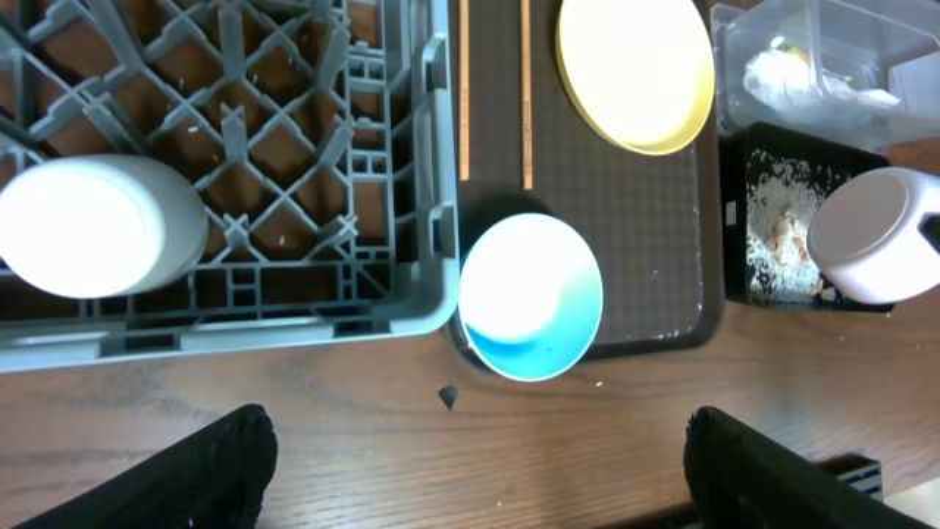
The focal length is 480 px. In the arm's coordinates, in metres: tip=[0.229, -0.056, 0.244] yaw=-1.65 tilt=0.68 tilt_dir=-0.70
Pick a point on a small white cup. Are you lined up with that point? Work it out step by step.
Small white cup: at (103, 212)
Going straight down, the gripper lands at: (310, 340)
Error right in the image ≈ -0.096 m
Error up in the image ≈ 0.061 m
Image right, in the arm's axes = (cos(yaw), sin(yaw)) = (cos(-1.65), sin(-1.65)) = (-0.079, -0.997)
Image up, in the arm's axes = (-sin(yaw), cos(yaw)) = (0.997, -0.079)
Move = error right * image right + error up * image up = -0.096 * (-0.079, -0.997) + 0.061 * (0.997, -0.079) = (0.068, 0.091) m
Target = tip + move = (0.229, -0.056) + (0.068, 0.091) = (0.297, 0.035) m
Length of the move = sqrt(0.068^2 + 0.091^2) = 0.114 m
Lined up (within 0.02 m)? 0.114 >= 0.02, so no
